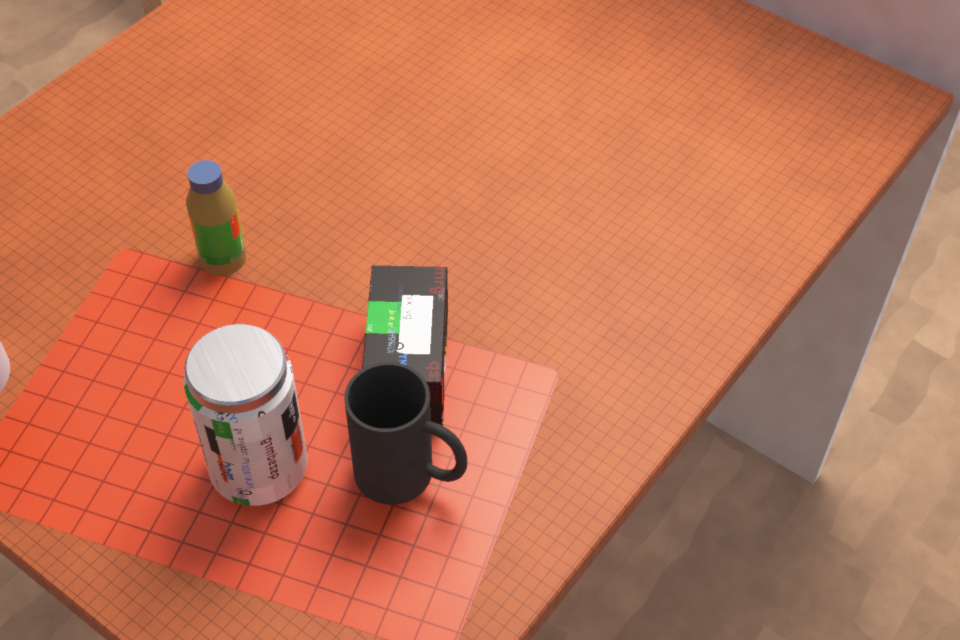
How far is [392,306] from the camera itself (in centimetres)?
116.0

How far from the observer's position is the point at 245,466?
1.062 metres

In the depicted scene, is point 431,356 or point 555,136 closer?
point 431,356

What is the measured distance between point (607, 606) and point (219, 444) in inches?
40.06

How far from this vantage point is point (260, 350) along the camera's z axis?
1.030m

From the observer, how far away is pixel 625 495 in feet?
3.697

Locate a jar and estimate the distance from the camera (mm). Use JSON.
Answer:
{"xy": [246, 414], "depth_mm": 1013}

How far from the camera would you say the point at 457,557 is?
1.089 metres

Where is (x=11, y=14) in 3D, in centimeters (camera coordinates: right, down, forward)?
(-96.2, -62.7, 273.7)

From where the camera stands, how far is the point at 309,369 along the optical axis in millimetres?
1205

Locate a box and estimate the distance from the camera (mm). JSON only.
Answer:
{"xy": [410, 324], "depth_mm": 1147}

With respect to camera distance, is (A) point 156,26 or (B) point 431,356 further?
(A) point 156,26

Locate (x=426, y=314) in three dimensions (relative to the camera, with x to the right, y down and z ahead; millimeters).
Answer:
(-46, -5, 1154)

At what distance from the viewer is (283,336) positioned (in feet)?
4.029

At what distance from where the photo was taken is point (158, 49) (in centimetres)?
147.5

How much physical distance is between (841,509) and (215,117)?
3.780 feet

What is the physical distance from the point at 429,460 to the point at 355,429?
0.287 feet

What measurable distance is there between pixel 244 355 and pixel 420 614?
248 millimetres

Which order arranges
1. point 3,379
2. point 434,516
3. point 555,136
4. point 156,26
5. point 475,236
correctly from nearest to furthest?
point 434,516
point 3,379
point 475,236
point 555,136
point 156,26
